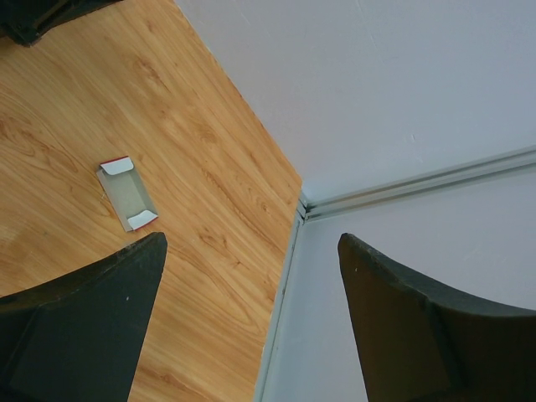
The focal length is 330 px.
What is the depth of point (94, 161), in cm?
32.9
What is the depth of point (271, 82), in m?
0.555
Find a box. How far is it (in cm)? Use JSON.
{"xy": [120, 179], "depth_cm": 34.2}
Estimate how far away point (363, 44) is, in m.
0.474
